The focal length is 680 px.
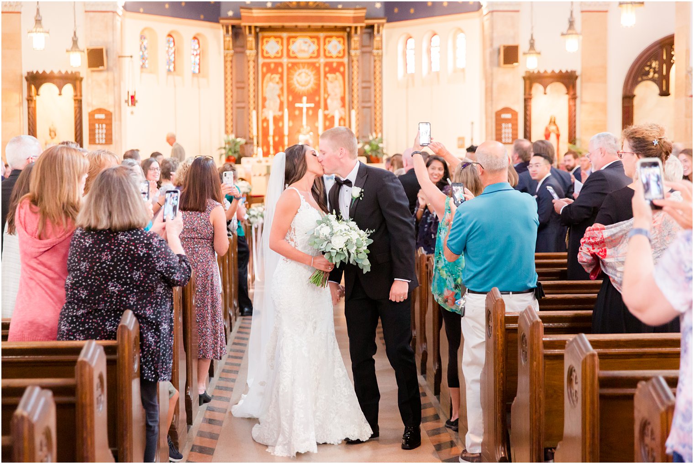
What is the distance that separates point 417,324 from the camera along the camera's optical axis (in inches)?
238

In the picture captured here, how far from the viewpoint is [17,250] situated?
379cm

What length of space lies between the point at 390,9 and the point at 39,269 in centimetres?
1489

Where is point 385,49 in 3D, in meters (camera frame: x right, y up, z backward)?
(0.96, 4.54, -16.95)

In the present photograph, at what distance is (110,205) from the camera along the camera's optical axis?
2859 mm

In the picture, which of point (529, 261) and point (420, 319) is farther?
point (420, 319)

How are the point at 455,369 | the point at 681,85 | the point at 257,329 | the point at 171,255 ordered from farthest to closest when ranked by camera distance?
the point at 681,85 → the point at 257,329 → the point at 455,369 → the point at 171,255

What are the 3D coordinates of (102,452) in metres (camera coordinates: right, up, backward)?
(-0.87, -0.78, -2.43)

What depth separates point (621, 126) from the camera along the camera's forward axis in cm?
1331

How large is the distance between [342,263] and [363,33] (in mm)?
13603

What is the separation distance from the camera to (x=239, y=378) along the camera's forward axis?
223 inches

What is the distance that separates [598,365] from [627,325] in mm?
1093

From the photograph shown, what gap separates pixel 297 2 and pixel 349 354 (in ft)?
38.4

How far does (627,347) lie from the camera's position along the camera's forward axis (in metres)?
2.70

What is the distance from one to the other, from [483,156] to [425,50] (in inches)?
532

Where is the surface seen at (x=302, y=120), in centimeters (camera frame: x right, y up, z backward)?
(-111, 280, -1719)

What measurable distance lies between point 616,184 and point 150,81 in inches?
515

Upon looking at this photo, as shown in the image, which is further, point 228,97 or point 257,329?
point 228,97

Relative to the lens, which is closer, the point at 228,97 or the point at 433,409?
the point at 433,409

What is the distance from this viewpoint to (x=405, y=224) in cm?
396

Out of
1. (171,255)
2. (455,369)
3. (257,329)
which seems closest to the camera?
(171,255)

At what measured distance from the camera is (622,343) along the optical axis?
8.82 ft

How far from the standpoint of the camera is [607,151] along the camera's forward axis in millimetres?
4645
